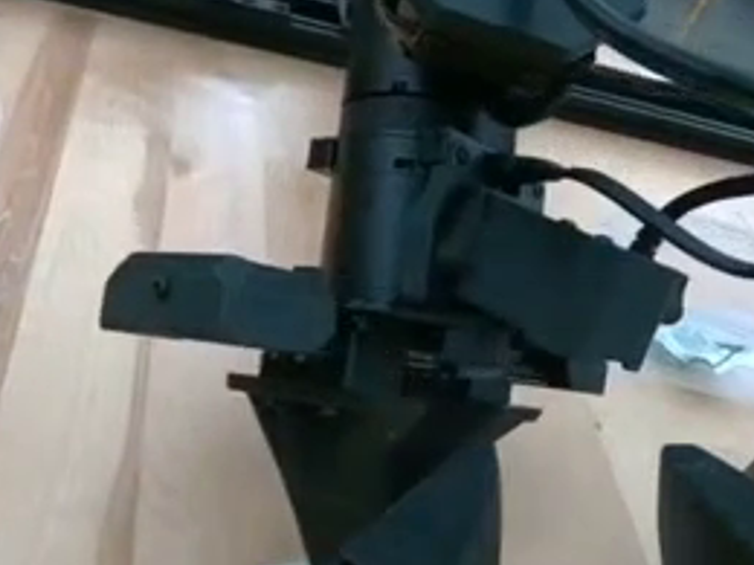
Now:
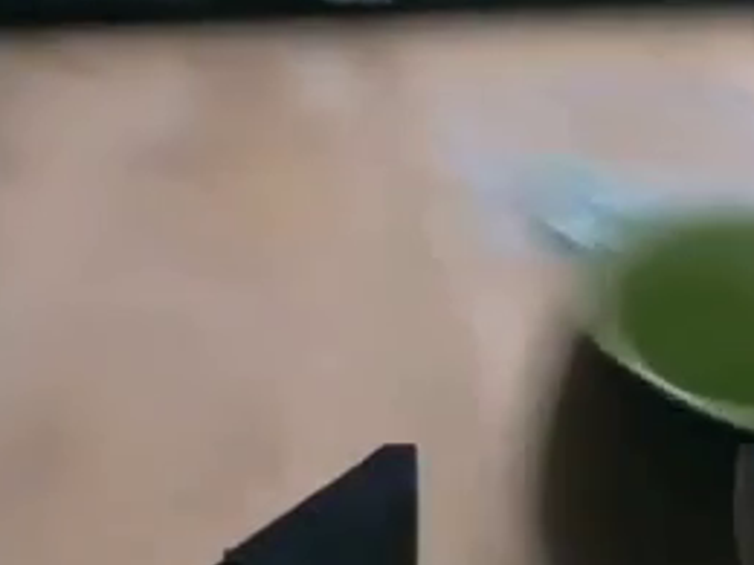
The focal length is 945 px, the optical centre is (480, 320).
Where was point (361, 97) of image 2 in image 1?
hidden
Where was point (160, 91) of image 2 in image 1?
[306, 118]
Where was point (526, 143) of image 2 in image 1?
hidden
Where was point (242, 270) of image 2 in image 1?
hidden
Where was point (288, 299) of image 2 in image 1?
hidden
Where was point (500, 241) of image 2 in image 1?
hidden
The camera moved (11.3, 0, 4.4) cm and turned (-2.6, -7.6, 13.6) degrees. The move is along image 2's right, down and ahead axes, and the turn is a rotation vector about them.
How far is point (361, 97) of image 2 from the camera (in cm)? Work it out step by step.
Match in image 1: hidden, so can't triangulate
Estimated depth ≈ 50.5 cm
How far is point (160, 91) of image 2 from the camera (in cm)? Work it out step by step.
Match in image 1: (306, 118)
Lens distortion: small
With the camera's turn undone = (306, 118) rotated by (2.6, 7.6, -13.6) degrees = (384, 109)
Shift in x = 384 - 160 = 224 px
Pixels from centre = 384 - 480 = -96 px
Depth = (focal length · move right - pixels from centre · move ahead) / shift = (945 · 11.3 - (-96) · 4.4) / 224 = (10678.5 - (-422.4)) / 224 = 11100.9 / 224 = 49.6 cm
